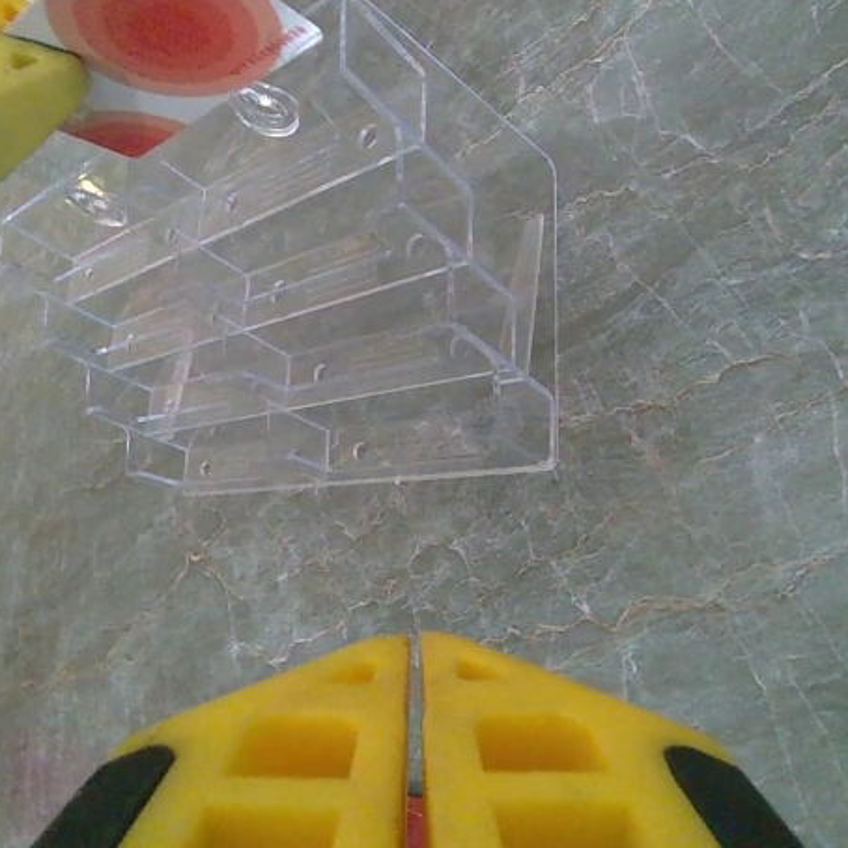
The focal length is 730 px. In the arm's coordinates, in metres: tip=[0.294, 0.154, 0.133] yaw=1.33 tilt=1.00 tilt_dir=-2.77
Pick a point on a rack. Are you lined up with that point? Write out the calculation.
Rack: at (314, 307)
Going straight down, the gripper lands at: (736, 645)
Gap right in the picture ≈ -0.105 m
Gap up in the picture ≈ 0.103 m
Picture right, in the arm's axes = (cos(yaw), sin(yaw)) = (cos(1.33), sin(1.33)) = (0.238, 0.971)
Picture up, in the arm's axes = (-sin(yaw), cos(yaw)) = (-0.971, 0.238)
Move = gap right * picture right + gap up * picture up = -0.105 * (0.238, 0.971) + 0.103 * (-0.971, 0.238) = (-0.125, -0.077) m
Target = tip + move = (0.294, 0.154) + (-0.125, -0.077) = (0.169, 0.077) m
Distance to move = sqrt((-0.125)^2 + (-0.077)^2) = 0.147 m
Lined up (within 0.02 m)? 0.147 >= 0.02, so no
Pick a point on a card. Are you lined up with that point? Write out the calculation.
Card: at (174, 17)
Going straight down, the gripper lands at: (736, 645)
Gap right in the picture ≈ -0.069 m
Gap up in the picture ≈ 0.143 m
Picture right, in the arm's axes = (cos(yaw), sin(yaw)) = (cos(1.33), sin(1.33)) = (0.238, 0.971)
Picture up, in the arm's axes = (-sin(yaw), cos(yaw)) = (-0.971, 0.238)
Move = gap right * picture right + gap up * picture up = -0.069 * (0.238, 0.971) + 0.143 * (-0.971, 0.238) = (-0.155, -0.033) m
Target = tip + move = (0.294, 0.154) + (-0.155, -0.033) = (0.139, 0.121) m
Distance to move = sqrt((-0.155)^2 + (-0.033)^2) = 0.158 m
Lined up (within 0.02 m)? 0.158 >= 0.02, so no
